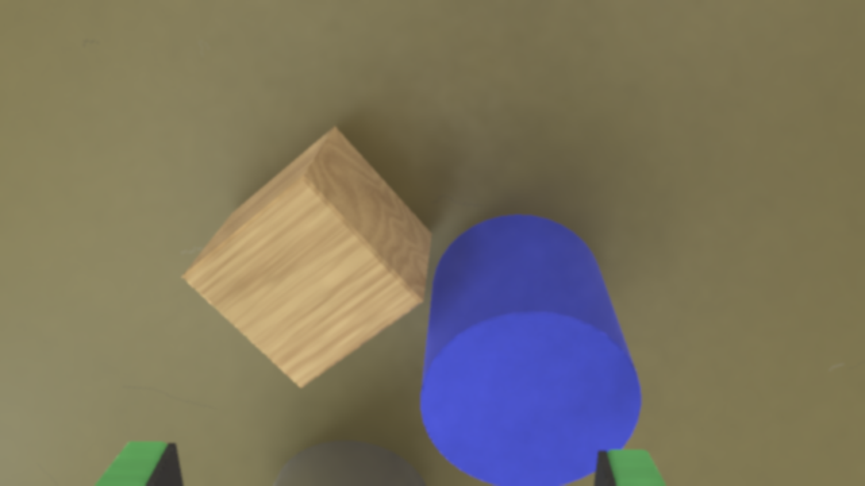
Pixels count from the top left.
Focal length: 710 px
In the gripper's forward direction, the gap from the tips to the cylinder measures 1.5cm.
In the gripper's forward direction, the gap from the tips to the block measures 2.8cm.
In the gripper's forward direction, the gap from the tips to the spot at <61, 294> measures 6.6cm.
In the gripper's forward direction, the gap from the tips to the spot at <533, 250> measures 4.2cm.
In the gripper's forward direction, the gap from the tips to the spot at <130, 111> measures 6.4cm.
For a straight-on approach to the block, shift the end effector 1.6cm to the left and 2.8cm up.
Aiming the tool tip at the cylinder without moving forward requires 2.5cm to the right and 1.4cm up.
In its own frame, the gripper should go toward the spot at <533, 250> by 2.9cm to the right and 2.4cm up.
